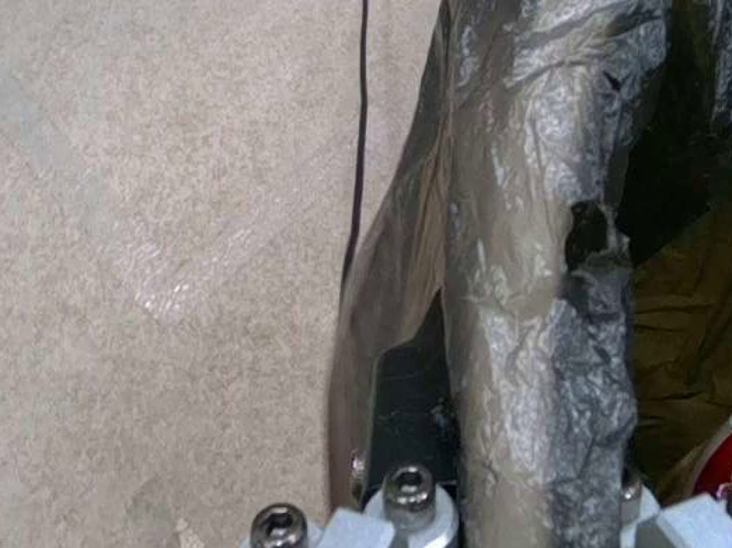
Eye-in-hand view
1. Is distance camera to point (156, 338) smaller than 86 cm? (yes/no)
Yes.
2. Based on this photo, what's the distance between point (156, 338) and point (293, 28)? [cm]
37
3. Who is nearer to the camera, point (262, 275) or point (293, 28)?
point (262, 275)
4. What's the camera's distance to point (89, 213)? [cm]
74
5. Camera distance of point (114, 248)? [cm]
71
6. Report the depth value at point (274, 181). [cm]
74
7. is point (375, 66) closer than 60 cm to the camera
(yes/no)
No.
